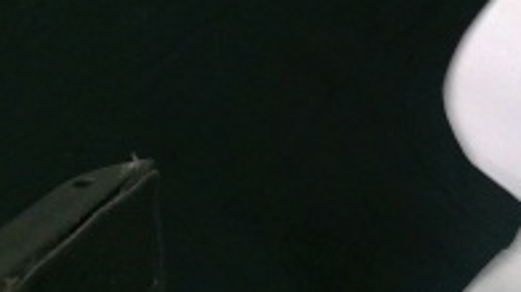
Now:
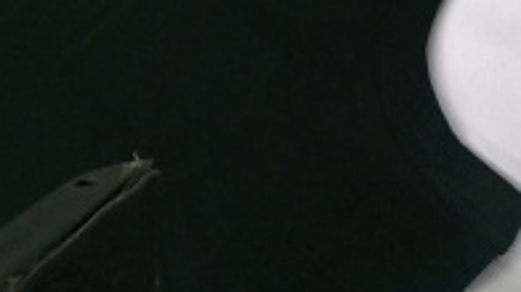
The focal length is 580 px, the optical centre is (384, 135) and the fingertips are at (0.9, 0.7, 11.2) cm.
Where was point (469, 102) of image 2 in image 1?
[475, 131]
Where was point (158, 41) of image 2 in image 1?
[216, 77]
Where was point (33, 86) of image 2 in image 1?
[106, 111]
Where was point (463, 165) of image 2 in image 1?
[472, 179]
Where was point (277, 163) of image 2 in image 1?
[321, 176]
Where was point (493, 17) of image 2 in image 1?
[493, 66]
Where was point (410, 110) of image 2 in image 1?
[429, 135]
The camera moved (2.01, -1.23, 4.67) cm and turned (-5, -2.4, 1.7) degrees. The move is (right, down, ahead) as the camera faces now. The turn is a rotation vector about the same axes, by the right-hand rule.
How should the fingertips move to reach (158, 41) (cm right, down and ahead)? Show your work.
In image 1: (216, 77)
Lens distortion: small
With the camera's turn undone = (216, 77) rotated by (5, 2.4, -1.7) degrees = (238, 31)
Shift in x = 238 - 158 = 80 px
Pixels from centre = 238 - 384 = -146 px
Depth = (focal length * move right - pixels from centre * move ahead) / shift = (580 * 2.01 - (-146) * 4.67) / 80 = (1165.8 - (-681.82)) / 80 = 1847.62 / 80 = 23.1 cm
Right of the camera = (x - centre x) * depth / focal length = (158 - 384) * 23.1 / 580 = -9.0 cm
Down from the camera = (y - centre y) * depth / focal length = (41 - 135) * 23.1 / 580 = -3.7 cm
From the fingertips = (right, down, depth) - fingertips = (-9.0, -3.7, 23.1) - (0.9, 0.7, 11.2) = (-9.9, -4.4, 11.9) cm
Between the fingers? no
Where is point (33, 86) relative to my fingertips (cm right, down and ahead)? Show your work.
In image 1: (106, 111)
Lens distortion: small
With the camera's turn undone = (106, 111) rotated by (5, 2.4, -1.7) degrees = (132, 69)
Shift in x = 132 - 33 = 99 px
Pixels from centre = 132 - 384 = -252 px
Depth = (focal length * move right - pixels from centre * move ahead) / shift = (580 * 2.01 - (-252) * 4.67) / 99 = (1165.8 - (-1176.84)) / 99 = 2342.64 / 99 = 23.7 cm
Right of the camera: about -14.5 cm
Down from the camera: about -2.0 cm
From the fingertips = (right, down, depth) - fingertips = (-14.5, -2.0, 23.7) - (0.9, 0.7, 11.2) = (-15.4, -2.7, 12.5) cm
Between the fingers? no
